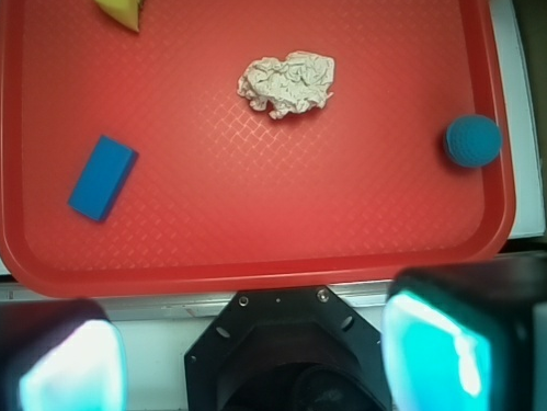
How far away from the viewer does the ball located at (473, 139) sit?
=> 26.0 cm.
How far back from the lens is the surface at (240, 130)?
=> 28.1 cm.
I want to know how far the surface at (159, 409) is from the camera.
=> 27.4 cm.
Estimate how far from the lens the surface at (268, 10) is.
=> 28.5 cm.
How far are the ball located at (473, 139) and the surface at (159, 409) from each other?
=> 31.0 cm.
From this vantage point, how far off is the surface at (15, 189)?
=> 26.6 cm.
Give the depth of the surface at (21, 21) relative to the camera.
=> 27.2 cm.
